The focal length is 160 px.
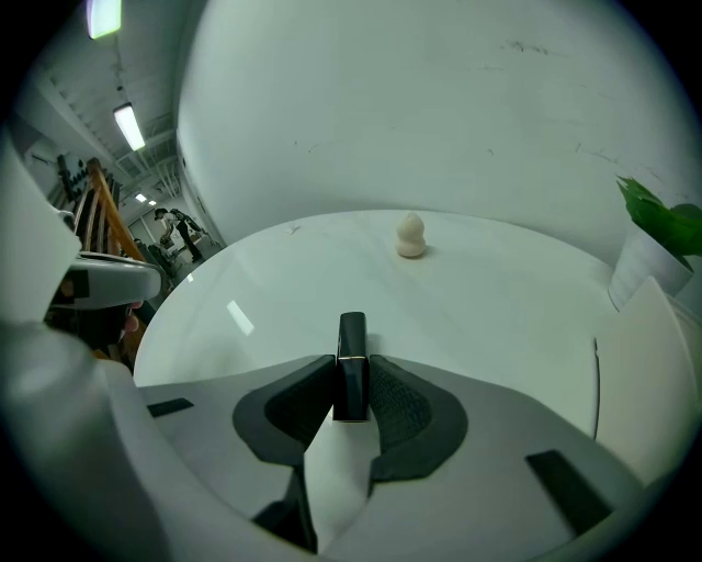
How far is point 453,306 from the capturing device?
0.143 meters

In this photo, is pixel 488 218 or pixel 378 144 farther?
pixel 378 144

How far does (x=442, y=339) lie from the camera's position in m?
0.122

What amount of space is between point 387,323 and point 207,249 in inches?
149.84

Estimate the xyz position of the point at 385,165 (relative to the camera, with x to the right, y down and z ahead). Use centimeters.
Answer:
(7.5, -24.4, 32.0)

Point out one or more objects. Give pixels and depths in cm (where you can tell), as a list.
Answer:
- black lipstick tube (351, 380): 10.2 cm
- white pot (641, 273)
- cream egg-shaped sponge (410, 234): 19.6 cm

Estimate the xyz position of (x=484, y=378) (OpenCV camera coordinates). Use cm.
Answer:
(9.5, 7.3, 8.9)

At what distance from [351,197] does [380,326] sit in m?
0.381

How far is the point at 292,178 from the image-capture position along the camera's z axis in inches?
20.20

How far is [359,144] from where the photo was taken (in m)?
0.321

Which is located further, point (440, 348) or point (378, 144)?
point (378, 144)

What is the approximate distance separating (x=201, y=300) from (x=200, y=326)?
0.265 ft

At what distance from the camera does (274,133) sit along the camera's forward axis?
0.429m

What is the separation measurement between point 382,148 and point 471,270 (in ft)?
1.000

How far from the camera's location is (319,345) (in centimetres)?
14.3

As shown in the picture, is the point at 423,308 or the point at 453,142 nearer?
the point at 423,308

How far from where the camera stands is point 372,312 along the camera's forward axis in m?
0.161

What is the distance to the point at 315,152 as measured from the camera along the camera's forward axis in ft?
1.305
